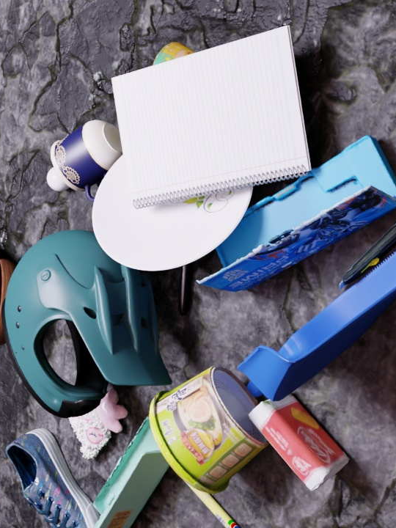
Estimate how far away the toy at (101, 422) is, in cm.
102.4
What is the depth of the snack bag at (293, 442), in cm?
80.9
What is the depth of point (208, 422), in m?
0.80
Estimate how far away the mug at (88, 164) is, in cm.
99.5
